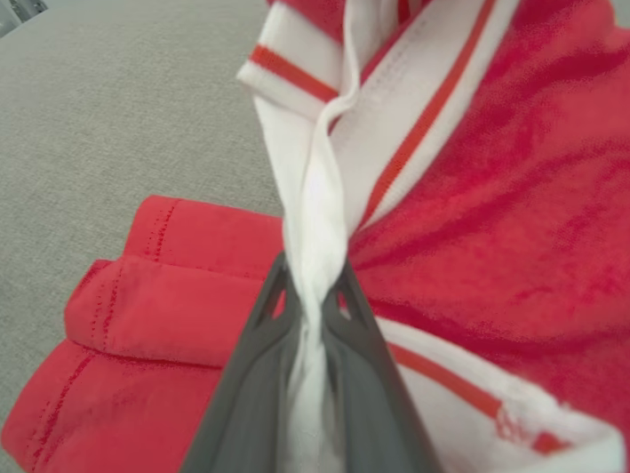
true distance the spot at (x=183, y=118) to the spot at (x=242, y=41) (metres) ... 0.088
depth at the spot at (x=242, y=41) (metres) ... 0.317
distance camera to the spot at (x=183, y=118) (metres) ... 0.270
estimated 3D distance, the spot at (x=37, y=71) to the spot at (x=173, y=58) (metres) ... 0.150
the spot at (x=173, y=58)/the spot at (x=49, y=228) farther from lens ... spot at (x=173, y=58)
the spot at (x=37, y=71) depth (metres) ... 0.374
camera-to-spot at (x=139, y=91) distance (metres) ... 0.304
